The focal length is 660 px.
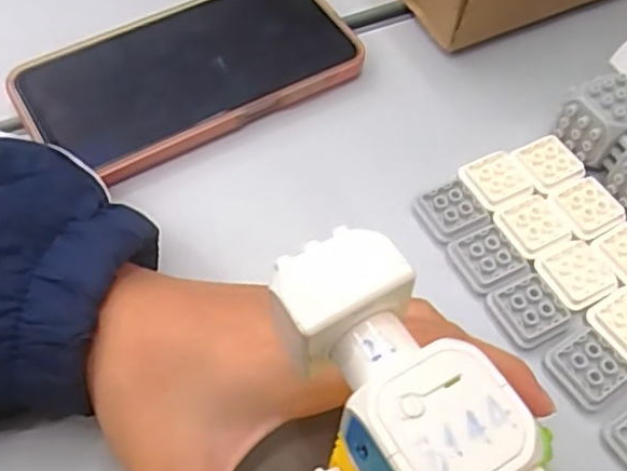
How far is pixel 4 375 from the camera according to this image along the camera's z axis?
21.1cm

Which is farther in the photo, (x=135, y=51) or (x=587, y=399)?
(x=135, y=51)

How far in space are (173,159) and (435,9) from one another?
15.8 cm

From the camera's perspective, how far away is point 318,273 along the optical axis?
0.485ft

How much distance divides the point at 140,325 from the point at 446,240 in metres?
0.14

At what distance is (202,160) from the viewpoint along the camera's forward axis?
31.7cm

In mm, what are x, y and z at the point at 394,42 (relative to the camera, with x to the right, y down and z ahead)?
(45, -108, 372)

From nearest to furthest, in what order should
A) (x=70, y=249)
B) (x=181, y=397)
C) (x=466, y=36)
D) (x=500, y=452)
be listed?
1. (x=500, y=452)
2. (x=181, y=397)
3. (x=70, y=249)
4. (x=466, y=36)

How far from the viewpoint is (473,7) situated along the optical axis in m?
0.33

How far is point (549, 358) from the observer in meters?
0.26

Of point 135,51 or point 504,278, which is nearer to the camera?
point 504,278

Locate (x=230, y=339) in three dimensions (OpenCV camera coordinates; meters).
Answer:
(-0.027, 0.033, 0.211)

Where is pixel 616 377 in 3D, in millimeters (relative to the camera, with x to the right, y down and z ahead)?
(117, 55, 258)

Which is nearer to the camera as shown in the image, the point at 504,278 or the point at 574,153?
the point at 504,278

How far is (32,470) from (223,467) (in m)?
0.08

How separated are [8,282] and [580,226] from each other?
235 mm

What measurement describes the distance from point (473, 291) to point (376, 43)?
0.523ft

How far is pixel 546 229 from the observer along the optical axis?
11.59 inches

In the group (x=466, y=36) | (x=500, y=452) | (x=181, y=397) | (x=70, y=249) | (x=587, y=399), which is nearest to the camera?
(x=500, y=452)

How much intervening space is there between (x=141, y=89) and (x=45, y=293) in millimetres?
148

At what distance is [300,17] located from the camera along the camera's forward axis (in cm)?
34.8

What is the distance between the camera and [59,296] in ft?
0.69

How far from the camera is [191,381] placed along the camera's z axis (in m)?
0.20
